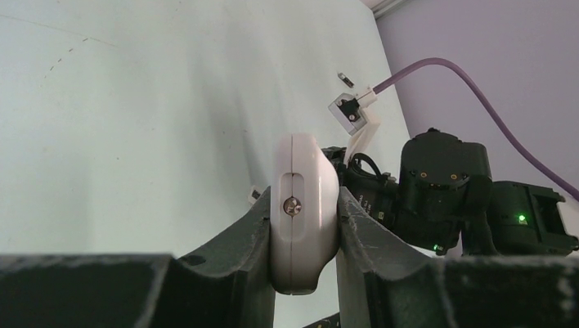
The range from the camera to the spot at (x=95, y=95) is 325 mm.
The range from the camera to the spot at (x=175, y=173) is 360 mm.
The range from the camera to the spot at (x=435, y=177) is 257 mm.
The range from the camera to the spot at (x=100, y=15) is 352 mm.
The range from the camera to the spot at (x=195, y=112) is 400 mm.
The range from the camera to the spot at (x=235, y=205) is 401 mm.
